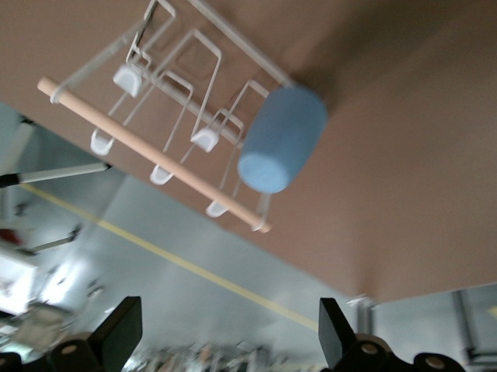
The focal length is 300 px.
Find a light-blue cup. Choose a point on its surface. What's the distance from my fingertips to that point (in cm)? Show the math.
Where the fingertips would meet: pixel (232, 302), depth: about 16.4 cm
Light-blue cup: pixel (280, 139), depth: about 29.9 cm
Ahead = object depth - fingertip depth = 29.9 - 16.4 = 13.5 cm
Right of the fingertips: about 4.0 cm
Down from the fingertips: about -11.1 cm
Distance = sqrt(ahead^2 + right^2 + down^2) = sqrt(13.5^2 + 4.0^2 + (-11.1)^2) = 17.9 cm
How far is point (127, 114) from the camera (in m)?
0.49
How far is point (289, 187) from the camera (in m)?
0.54
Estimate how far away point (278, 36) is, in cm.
34.1
